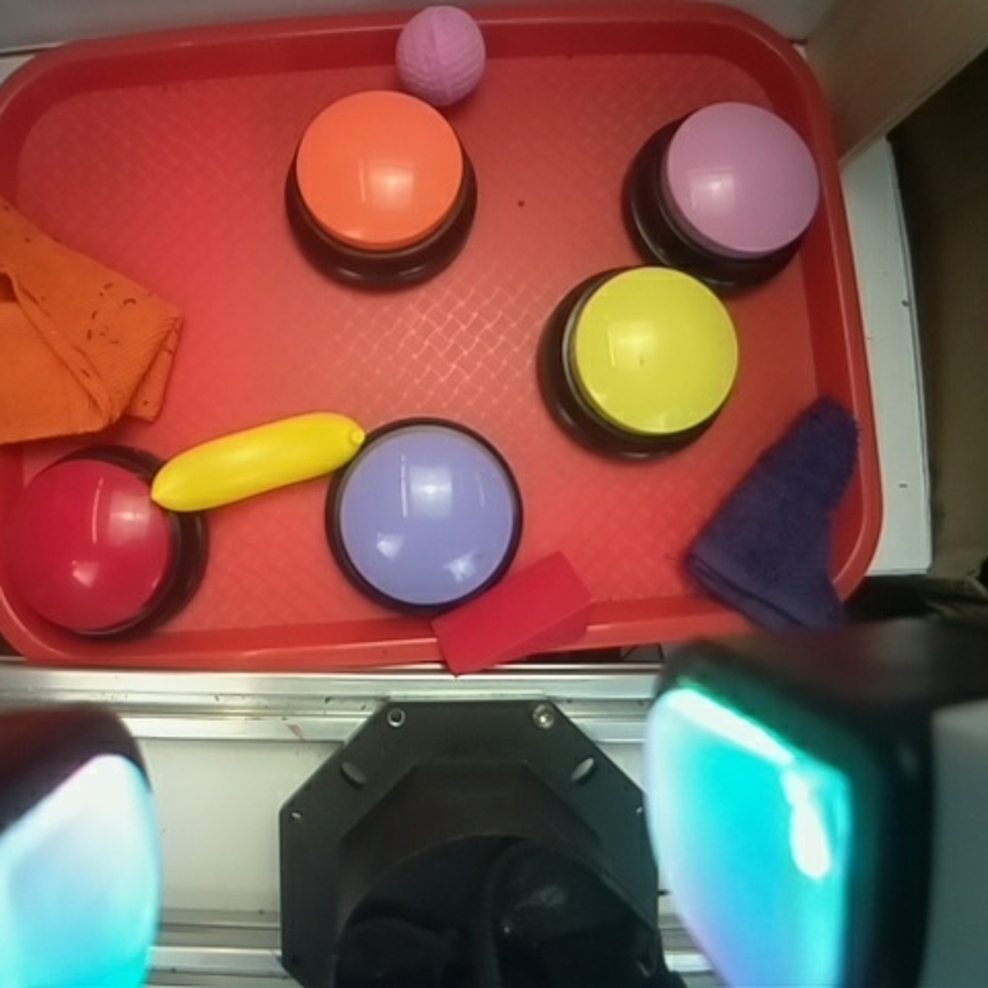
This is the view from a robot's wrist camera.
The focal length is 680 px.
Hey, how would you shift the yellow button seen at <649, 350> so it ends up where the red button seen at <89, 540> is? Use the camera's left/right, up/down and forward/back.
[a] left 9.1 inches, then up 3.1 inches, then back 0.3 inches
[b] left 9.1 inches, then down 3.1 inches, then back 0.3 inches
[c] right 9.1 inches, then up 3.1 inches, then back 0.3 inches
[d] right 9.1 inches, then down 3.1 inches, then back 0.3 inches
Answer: b
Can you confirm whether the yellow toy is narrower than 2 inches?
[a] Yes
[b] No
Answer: a
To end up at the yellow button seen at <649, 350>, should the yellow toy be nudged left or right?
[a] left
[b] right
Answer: b
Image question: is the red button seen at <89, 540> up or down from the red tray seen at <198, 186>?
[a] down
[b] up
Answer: a
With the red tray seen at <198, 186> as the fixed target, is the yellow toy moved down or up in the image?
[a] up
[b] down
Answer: a
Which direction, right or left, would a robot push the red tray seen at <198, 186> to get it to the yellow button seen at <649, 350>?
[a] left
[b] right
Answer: b
